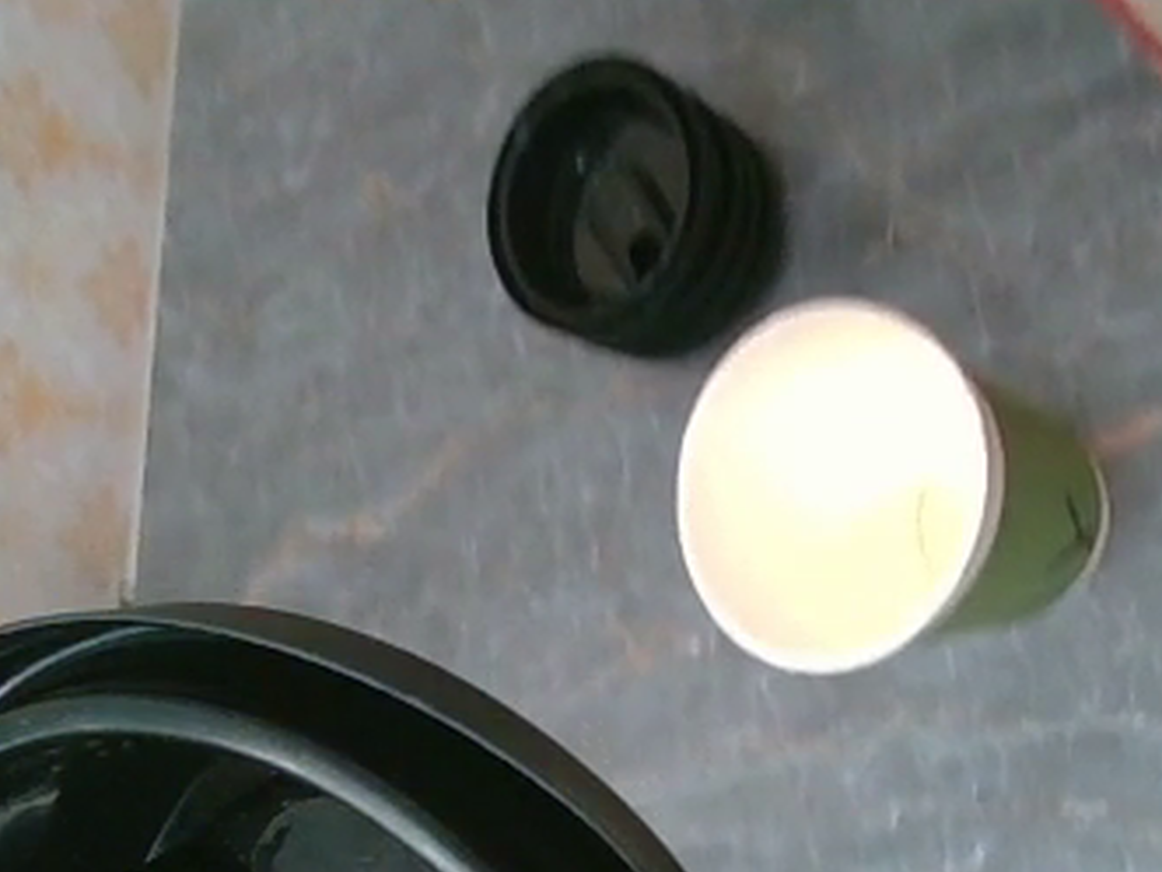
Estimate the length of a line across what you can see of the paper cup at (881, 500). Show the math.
Physical size ≈ 8.2 cm
Edge pixels: (772, 662), (966, 375)
Apparent size = √((966 − 772)² + (662 − 375)²) = 346 px
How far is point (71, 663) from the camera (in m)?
0.10
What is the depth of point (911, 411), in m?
0.36
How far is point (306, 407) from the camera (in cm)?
63.1
